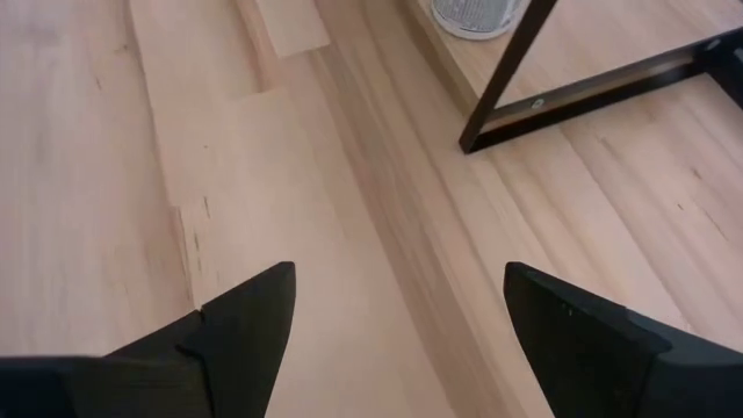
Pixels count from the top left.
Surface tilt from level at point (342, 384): 0°
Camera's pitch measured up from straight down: 23°
